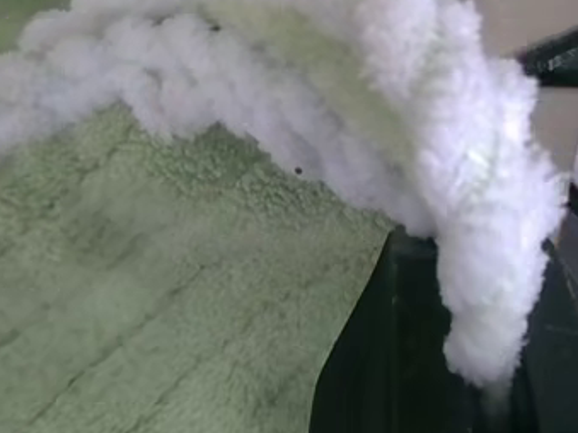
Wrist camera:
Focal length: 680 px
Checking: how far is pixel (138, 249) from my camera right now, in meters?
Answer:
0.109m
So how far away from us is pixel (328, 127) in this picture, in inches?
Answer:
2.9in
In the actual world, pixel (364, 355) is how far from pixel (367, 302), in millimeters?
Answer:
5mm
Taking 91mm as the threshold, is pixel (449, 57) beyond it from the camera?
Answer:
no
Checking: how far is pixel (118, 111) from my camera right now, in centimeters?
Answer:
9.2cm
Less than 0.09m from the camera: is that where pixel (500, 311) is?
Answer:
yes
